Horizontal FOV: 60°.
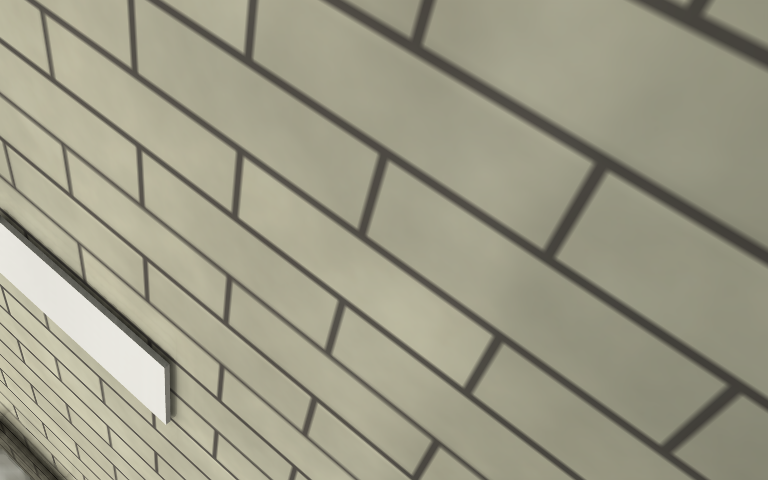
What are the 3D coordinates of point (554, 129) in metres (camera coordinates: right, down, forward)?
(0.080, -0.052, 0.313)

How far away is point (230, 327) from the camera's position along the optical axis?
61.3cm

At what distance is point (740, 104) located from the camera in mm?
259

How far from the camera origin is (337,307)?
1.619 feet

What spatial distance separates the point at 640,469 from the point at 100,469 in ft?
3.530

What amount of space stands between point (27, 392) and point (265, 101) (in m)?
1.065

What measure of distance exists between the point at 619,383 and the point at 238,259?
0.311 meters

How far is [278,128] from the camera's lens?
0.431 m

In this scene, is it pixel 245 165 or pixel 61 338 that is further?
pixel 61 338

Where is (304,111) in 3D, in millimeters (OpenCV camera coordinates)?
(-49, -79, 409)

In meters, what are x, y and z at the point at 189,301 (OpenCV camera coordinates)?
(-0.186, 0.059, 0.637)

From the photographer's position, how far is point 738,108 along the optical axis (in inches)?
10.25

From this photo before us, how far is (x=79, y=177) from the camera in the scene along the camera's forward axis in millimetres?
644

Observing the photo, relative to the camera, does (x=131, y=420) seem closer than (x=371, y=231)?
No

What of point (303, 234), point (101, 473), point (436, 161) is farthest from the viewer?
point (101, 473)

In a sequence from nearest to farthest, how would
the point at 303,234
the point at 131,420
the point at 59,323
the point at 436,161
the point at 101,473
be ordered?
the point at 436,161, the point at 303,234, the point at 59,323, the point at 131,420, the point at 101,473

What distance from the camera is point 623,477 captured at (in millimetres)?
403

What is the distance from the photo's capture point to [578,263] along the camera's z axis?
1.126ft

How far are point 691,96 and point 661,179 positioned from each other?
1.58 inches

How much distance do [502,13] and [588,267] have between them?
13.3 cm

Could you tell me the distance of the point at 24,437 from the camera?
57.93 inches

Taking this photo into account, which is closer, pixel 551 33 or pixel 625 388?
pixel 551 33

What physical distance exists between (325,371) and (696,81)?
0.375 metres
